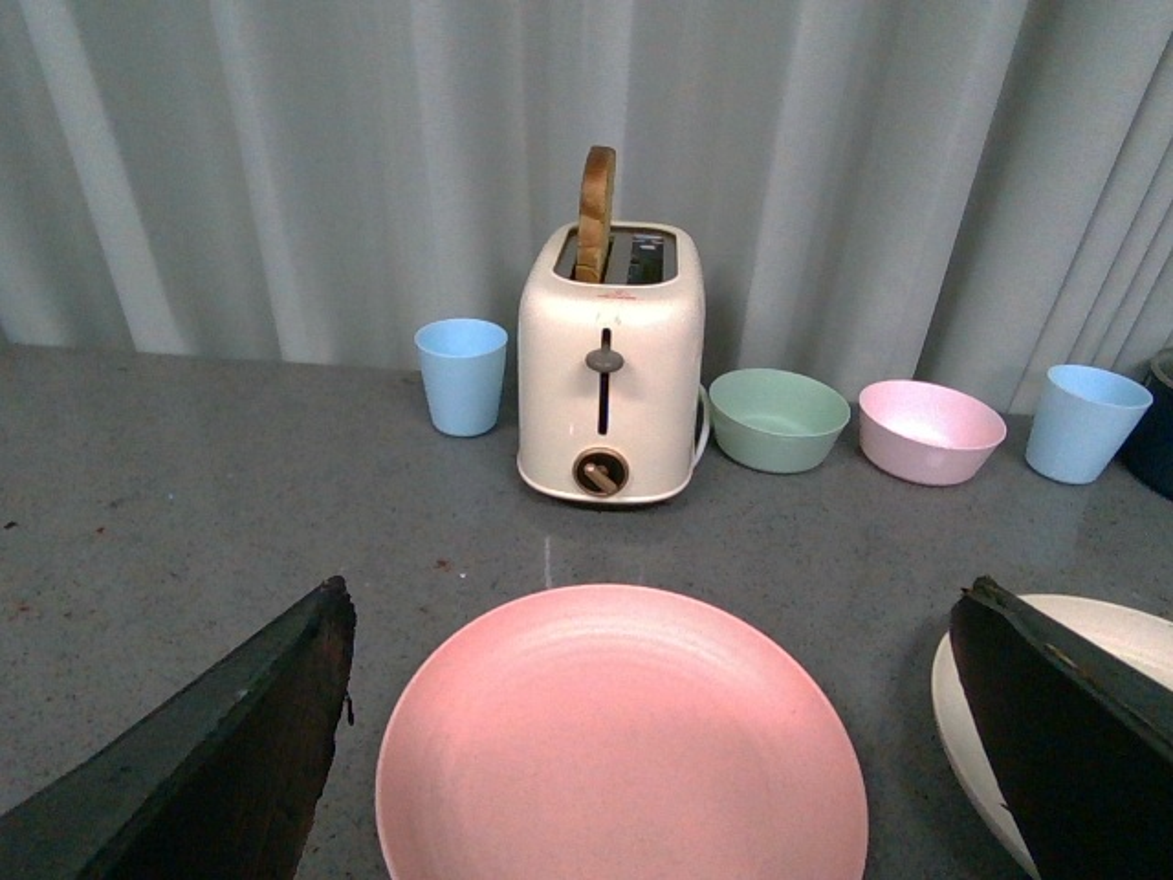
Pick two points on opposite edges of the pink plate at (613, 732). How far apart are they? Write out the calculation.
Actual size ≈ 23.0 cm
Edge pixels: (385, 732), (845, 732)
Size in the image = 845 − 385 = 460 px
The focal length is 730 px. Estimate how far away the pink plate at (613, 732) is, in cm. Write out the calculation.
Depth = focal length × actual size / size in the image = 730 × 23.0 / 460 = 36.5 cm
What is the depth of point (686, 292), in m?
0.488
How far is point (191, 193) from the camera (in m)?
0.703
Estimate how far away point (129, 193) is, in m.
0.671
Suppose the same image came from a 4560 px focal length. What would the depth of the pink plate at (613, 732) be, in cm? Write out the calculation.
Depth = focal length × actual size / size in the image = 4560 × 23.0 / 460 = 228.0 cm
